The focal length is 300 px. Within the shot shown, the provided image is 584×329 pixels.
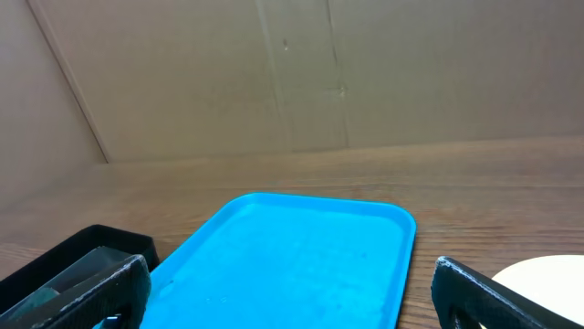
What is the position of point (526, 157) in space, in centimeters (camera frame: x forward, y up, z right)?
(44.7, 0.9, 36.1)

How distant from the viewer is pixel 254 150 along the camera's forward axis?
2.410 ft

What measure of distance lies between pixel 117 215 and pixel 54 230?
13.6 cm

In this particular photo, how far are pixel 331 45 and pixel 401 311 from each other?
463 mm

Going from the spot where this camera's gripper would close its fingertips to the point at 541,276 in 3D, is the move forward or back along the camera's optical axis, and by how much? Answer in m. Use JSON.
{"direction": "forward", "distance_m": 0.145}

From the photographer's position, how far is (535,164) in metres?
0.427

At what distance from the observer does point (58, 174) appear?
2.979 feet

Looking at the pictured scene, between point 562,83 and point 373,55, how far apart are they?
294 millimetres

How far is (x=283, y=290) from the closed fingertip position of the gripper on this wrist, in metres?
0.251

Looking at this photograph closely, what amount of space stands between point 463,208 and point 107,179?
2.811 feet

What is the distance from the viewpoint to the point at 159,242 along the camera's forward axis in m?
0.471

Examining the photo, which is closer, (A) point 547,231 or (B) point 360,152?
(A) point 547,231

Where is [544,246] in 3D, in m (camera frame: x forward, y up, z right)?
(0.299, -0.084, 0.260)

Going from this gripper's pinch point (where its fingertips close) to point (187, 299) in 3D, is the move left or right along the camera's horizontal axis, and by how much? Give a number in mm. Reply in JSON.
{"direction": "left", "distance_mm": 119}

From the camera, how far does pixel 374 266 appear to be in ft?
1.057

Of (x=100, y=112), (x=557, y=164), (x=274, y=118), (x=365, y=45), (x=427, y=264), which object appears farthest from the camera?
(x=100, y=112)

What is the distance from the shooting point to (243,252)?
0.395 metres

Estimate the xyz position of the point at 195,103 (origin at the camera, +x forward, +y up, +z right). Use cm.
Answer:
(73.9, 14.9, -23.4)

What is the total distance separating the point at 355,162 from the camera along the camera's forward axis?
1.863ft

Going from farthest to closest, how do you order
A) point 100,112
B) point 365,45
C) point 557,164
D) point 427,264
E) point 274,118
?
point 100,112 → point 274,118 → point 365,45 → point 557,164 → point 427,264

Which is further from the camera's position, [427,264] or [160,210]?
[160,210]

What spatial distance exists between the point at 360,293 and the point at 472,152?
1.138 feet

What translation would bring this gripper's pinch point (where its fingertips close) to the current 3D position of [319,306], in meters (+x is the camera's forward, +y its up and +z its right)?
(0.199, -0.107, 0.030)

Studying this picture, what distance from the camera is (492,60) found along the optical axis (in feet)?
1.567

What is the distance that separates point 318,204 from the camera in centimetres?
44.4

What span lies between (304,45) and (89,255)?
0.529m

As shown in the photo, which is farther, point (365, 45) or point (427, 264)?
point (365, 45)
